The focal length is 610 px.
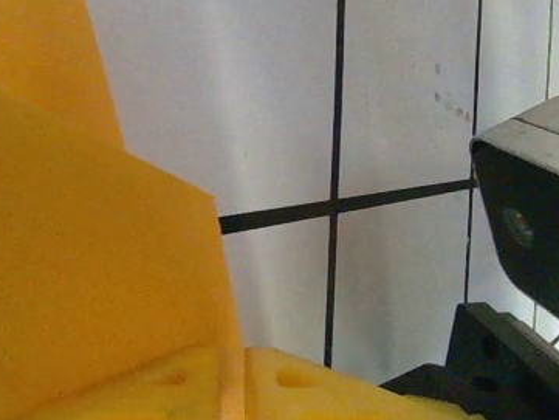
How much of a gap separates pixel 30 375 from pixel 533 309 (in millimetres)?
302

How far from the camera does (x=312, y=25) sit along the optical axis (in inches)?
5.83

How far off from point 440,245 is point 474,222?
33 millimetres

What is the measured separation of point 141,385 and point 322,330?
0.095m

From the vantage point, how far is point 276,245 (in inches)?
5.77

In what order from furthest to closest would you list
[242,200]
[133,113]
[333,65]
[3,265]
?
1. [333,65]
2. [242,200]
3. [133,113]
4. [3,265]

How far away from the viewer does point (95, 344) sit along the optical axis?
8.1cm

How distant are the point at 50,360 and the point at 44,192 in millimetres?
21

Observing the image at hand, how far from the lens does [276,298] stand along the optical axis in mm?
149

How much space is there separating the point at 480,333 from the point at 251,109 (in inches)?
3.44

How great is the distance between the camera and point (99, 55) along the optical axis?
99 mm

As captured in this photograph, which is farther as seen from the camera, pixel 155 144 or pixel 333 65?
pixel 333 65

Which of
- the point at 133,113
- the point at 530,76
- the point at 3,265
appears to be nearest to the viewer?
the point at 3,265

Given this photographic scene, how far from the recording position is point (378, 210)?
18.6 cm

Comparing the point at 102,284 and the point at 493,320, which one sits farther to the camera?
the point at 493,320

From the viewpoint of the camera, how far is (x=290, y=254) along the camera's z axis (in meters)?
0.152

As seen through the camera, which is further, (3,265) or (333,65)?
(333,65)

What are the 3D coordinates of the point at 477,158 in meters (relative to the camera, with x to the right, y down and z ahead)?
(0.044, -0.012, 0.141)

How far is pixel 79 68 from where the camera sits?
96 mm

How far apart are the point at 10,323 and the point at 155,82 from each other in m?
0.053

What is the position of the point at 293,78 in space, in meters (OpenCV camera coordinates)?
(0.003, -0.031, 0.144)

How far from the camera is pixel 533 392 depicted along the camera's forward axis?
15.2 centimetres

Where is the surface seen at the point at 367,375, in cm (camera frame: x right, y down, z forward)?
(2.6, 4.9, 19.1)
